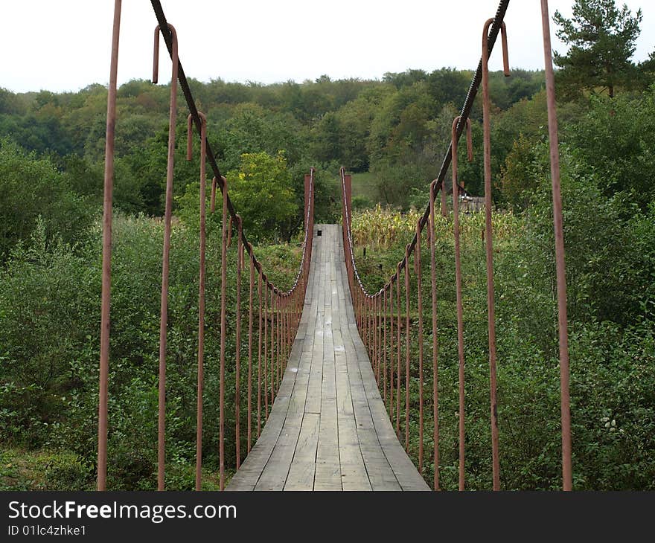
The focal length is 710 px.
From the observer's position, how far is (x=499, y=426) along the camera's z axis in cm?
480

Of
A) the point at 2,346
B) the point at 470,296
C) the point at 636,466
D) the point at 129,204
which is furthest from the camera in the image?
the point at 129,204

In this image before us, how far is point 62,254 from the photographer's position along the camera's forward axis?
956 cm

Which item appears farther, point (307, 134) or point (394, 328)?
point (307, 134)

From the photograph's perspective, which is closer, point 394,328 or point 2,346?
point 2,346

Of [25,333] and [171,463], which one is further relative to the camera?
[25,333]

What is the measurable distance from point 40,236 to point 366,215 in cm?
927

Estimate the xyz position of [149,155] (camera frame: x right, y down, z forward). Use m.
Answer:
(-7.17, -4.68, 28.62)

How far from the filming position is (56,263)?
864 centimetres

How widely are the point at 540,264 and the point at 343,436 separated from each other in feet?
15.2

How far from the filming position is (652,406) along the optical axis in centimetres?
513

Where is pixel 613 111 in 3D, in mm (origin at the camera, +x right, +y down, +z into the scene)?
(4944, -2771, 12297)

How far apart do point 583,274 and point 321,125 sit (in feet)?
122

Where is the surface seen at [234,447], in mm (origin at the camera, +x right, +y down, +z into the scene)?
(-885, 1667, 6742)

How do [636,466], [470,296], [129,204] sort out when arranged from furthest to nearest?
[129,204]
[470,296]
[636,466]

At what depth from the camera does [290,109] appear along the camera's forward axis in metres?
50.2

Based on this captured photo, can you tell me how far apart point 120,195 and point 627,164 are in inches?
726

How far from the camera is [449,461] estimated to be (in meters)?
5.44

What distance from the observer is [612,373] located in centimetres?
523

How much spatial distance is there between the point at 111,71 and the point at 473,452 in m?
4.75

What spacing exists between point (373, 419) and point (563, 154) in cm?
547

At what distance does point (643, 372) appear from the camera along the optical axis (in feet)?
16.8

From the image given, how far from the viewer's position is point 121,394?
6.10 meters
